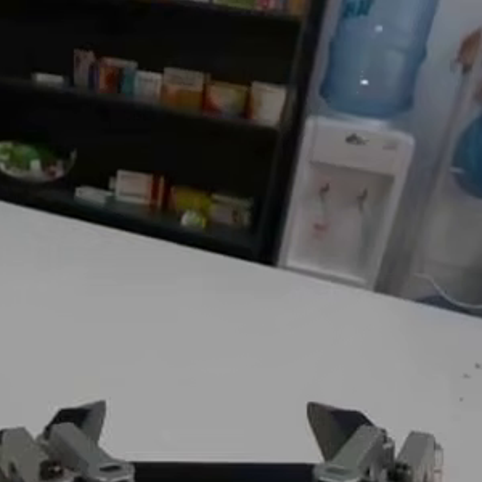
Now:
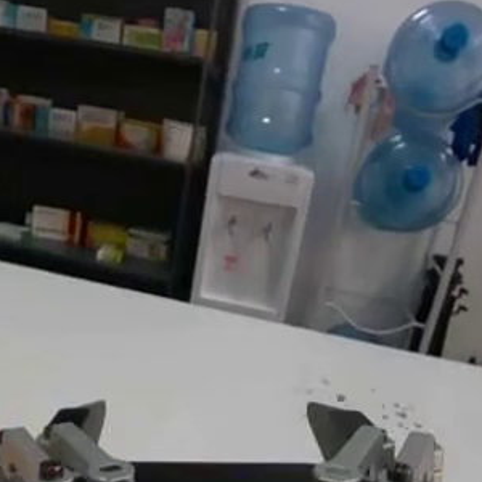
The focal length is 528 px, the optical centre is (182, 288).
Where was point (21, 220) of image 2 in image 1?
[105, 185]
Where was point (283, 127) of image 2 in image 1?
[383, 90]
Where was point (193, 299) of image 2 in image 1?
[279, 266]
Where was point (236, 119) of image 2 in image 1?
[332, 81]
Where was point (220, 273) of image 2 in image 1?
[309, 242]
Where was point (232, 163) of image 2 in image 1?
[327, 128]
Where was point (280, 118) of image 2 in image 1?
[380, 79]
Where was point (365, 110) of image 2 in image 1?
[475, 69]
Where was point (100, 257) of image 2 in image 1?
[184, 222]
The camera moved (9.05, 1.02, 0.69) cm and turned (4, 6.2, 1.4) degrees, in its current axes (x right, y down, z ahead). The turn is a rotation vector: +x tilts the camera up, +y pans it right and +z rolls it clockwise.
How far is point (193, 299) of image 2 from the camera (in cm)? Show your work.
Match in image 1: (279, 266)
Lens distortion: small
Without the rotation = (279, 266) rotated by (-4, -6.2, -1.4) degrees = (221, 301)
Disparity in x = 221 - 193 = 28 px
Pixels from centre = 221 - 182 = 39 px
Depth = (focal length * move right - pixels from centre * move ahead) / disparity = (528 * 9.05 - 39 * 0.69) / 28 = (4778.4 - 26.91) / 28 = 4751.49 / 28 = 169.7 cm
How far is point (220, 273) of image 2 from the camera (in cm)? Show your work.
Match in image 1: (309, 242)
Lens distortion: small
Without the rotation = (309, 242) rotated by (-4, -6.2, -1.4) degrees = (249, 277)
Disparity in x = 249 - 220 = 29 px
Pixels from centre = 249 - 182 = 67 px
Depth = (focal length * move right - pixels from centre * move ahead) / disparity = (528 * 9.05 - 67 * 0.69) / 29 = (4778.4 - 46.23) / 29 = 4732.17 / 29 = 163.2 cm
